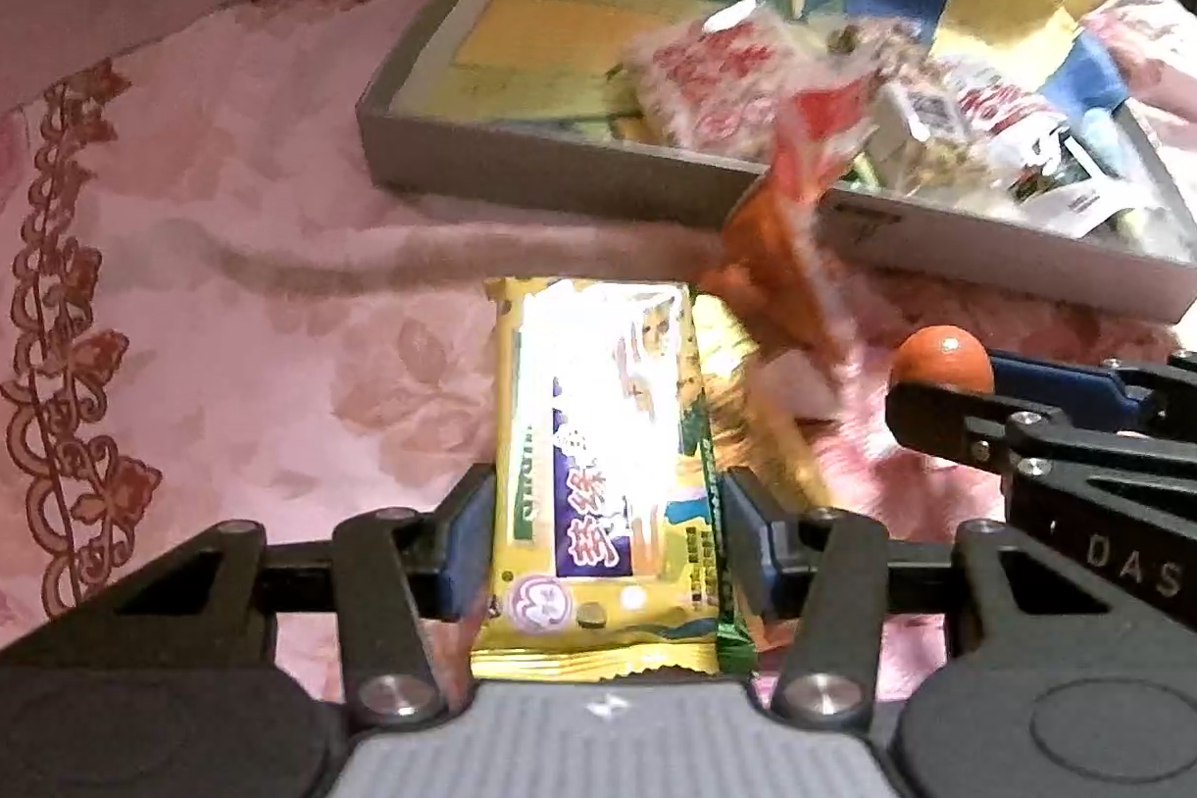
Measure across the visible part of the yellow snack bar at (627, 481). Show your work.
True size ≈ 4.1 cm
Edges: (497, 477), (709, 485)
Size in the image = sqrt((709 - 497)^2 + (485 - 477)^2) = 212 px
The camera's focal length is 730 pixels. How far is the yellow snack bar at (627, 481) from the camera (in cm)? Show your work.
Depth = focal length * true size / size in the image = 730 * 4.1 / 212 = 14.1 cm
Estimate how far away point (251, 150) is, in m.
0.270
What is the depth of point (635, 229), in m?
0.253
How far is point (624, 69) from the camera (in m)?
0.301
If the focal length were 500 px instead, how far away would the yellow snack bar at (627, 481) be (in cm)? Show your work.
Depth = focal length * true size / size in the image = 500 * 4.1 / 212 = 9.7 cm
